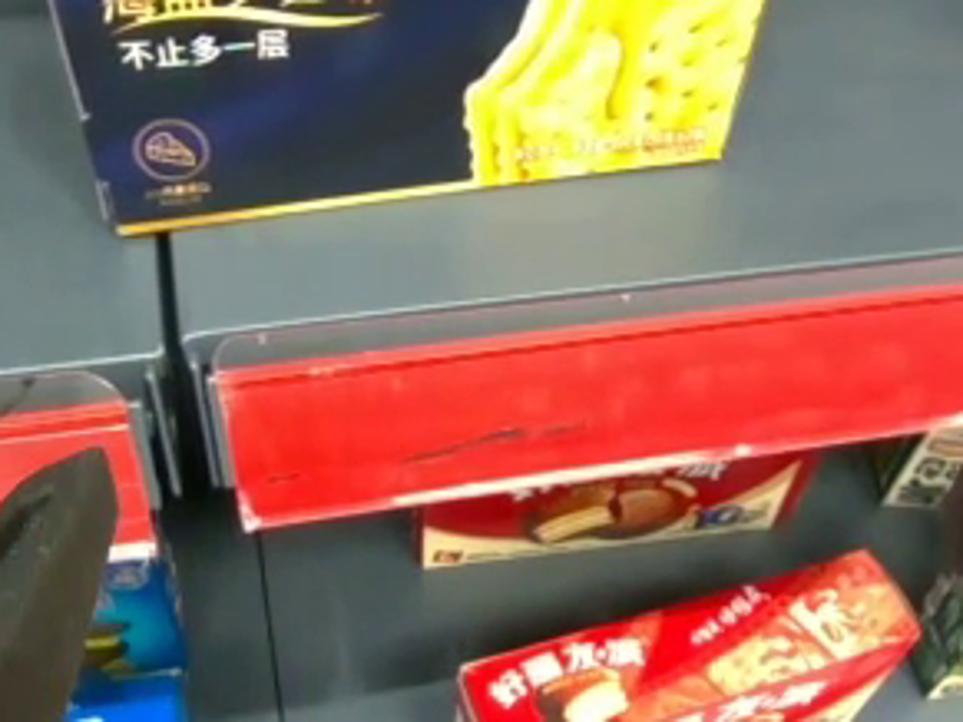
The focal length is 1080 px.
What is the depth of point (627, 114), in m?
0.257
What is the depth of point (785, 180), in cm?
27.2
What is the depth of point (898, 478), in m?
0.674
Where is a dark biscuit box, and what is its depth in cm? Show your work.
Position in the image: (398, 61)
Edge pixels: (71, 81), (742, 81)
Size in pixels = 742 − 71 = 671 px
Physical size ≈ 15.1 cm
Distance = focal length × physical size / size in pixels = 1080 × 15.1 / 671 = 24.3 cm
